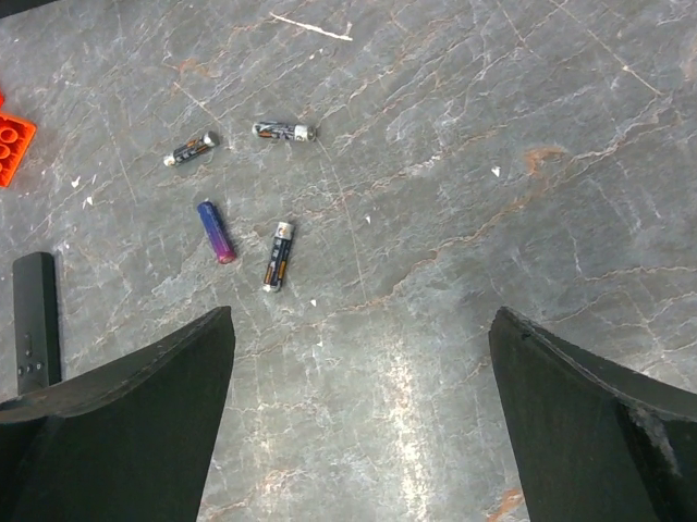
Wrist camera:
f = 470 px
Query: Give the horizontal offset in the image from the fingertips to the blue-purple battery at [214, 223]. Roughly is fine.
Result: 96 millimeters left, approximately.
Query: Is the silvery battery at [268, 129] sitting left or right of the fingertips?
Result: left
Query: Sideways adjustment for the black remote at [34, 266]? Roughly is fine.
Result: That's 262 millimeters left.
Query: Is the dark battery at [274, 276] on the gripper's line, within 50 millimeters?
Result: No
Query: From the tips of the fingers, how far forward along the approach axis is the dark battery at [274, 276]? Roughly is fine.
Result: Roughly 87 millimeters ahead of the tips.
